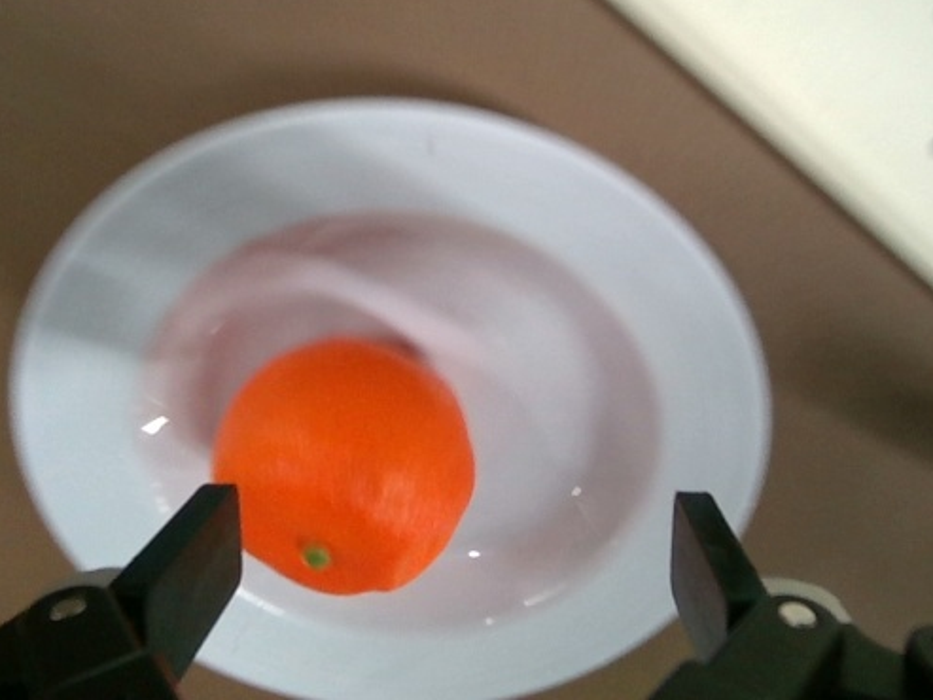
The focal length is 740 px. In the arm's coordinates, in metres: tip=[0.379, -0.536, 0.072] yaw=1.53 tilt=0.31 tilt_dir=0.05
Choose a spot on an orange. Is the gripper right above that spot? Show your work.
Orange: at (343, 462)
Spot straight below the gripper: (462, 366)
Error right in the picture: about -0.029 m
Error up in the picture: about 0.003 m
Picture right, in the arm's axes = (cos(yaw), sin(yaw)) = (cos(1.53), sin(1.53)) = (0.041, 0.999)
Picture up, in the arm's axes = (-sin(yaw), cos(yaw)) = (-0.999, 0.041)
Move = error right * picture right + error up * picture up = -0.029 * (0.041, 0.999) + 0.003 * (-0.999, 0.041) = (-0.004, -0.029) m
Goal = tip + move = (0.379, -0.536) + (-0.004, -0.029) = (0.375, -0.565) m
Length of the move = sqrt((-0.004)^2 + (-0.029)^2) = 0.029 m
Lined up (within 0.02 m)? 0.029 >= 0.02, so no
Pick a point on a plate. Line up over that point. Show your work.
Plate: at (687, 341)
Spot straight below the gripper: (462, 366)
Error right in the picture: about 0.065 m
Error up in the picture: about 0.016 m
Picture right, in the arm's axes = (cos(yaw), sin(yaw)) = (cos(1.53), sin(1.53)) = (0.041, 0.999)
Picture up, in the arm's axes = (-sin(yaw), cos(yaw)) = (-0.999, 0.041)
Move = error right * picture right + error up * picture up = 0.065 * (0.041, 0.999) + 0.016 * (-0.999, 0.041) = (-0.013, 0.066) m
Goal = tip + move = (0.379, -0.536) + (-0.013, 0.066) = (0.366, -0.470) m
Length of the move = sqrt((-0.013)^2 + 0.066^2) = 0.067 m
Lined up to begin with (within 0.02 m)? 0.067 >= 0.02, so no
